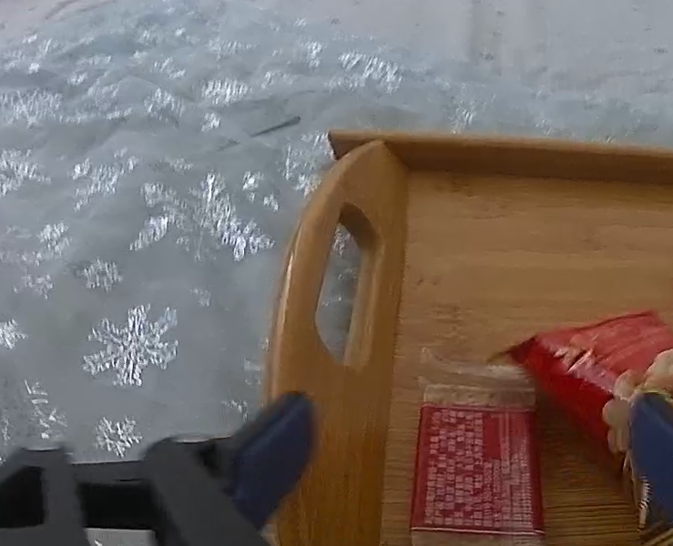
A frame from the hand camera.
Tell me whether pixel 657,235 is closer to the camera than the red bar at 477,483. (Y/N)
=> N
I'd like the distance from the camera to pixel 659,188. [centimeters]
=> 32.1cm
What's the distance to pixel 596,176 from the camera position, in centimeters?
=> 32.7cm
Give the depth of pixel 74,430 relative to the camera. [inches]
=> 8.4in
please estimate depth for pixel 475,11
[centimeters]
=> 64.5cm
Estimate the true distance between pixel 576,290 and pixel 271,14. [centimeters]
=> 49.6cm
